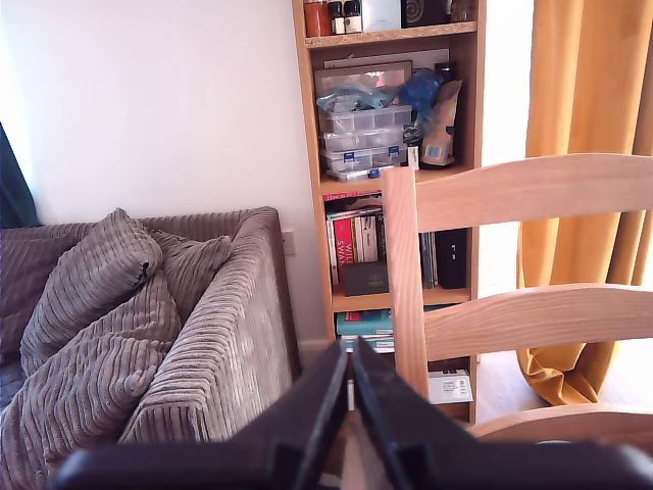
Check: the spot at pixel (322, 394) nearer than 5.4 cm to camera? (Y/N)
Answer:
N.
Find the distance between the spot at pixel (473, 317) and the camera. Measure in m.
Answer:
0.46 m.
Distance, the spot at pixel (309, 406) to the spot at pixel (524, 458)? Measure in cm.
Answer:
5 cm.
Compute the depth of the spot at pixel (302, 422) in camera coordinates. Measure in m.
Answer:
0.08 m.
